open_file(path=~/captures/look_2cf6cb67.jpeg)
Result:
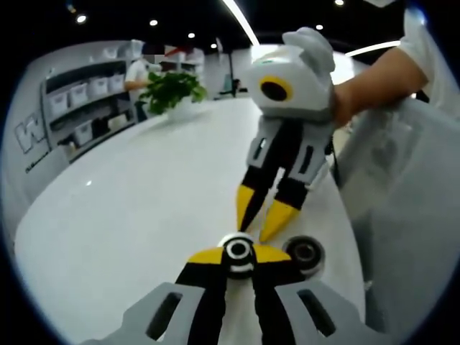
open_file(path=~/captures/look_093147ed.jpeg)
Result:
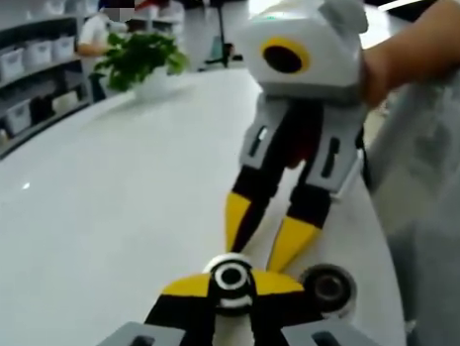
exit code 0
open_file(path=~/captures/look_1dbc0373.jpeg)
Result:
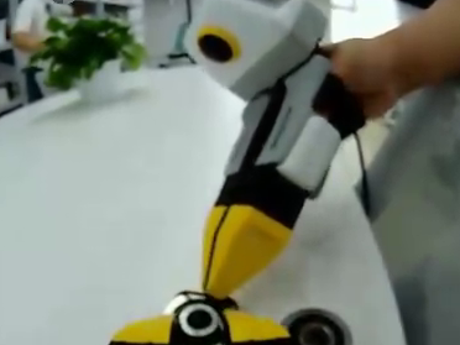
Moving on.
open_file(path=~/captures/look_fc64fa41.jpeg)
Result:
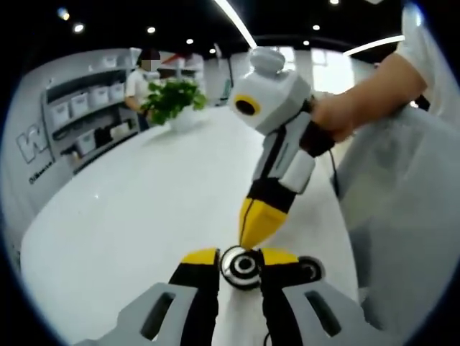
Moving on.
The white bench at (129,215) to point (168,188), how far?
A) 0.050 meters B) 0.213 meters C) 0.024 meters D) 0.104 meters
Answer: D)
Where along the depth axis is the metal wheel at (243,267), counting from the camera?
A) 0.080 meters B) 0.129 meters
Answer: B)
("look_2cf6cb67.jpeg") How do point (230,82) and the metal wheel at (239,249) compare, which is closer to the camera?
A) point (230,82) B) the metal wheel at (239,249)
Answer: B)
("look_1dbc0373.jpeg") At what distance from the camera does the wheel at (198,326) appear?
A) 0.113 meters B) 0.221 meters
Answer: A)
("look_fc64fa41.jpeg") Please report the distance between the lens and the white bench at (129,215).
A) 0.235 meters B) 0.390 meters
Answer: A)
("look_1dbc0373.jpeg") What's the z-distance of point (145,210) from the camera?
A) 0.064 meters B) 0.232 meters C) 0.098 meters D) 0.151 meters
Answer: B)
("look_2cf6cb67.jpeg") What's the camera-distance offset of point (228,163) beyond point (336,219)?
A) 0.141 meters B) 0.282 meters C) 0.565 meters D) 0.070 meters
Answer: A)
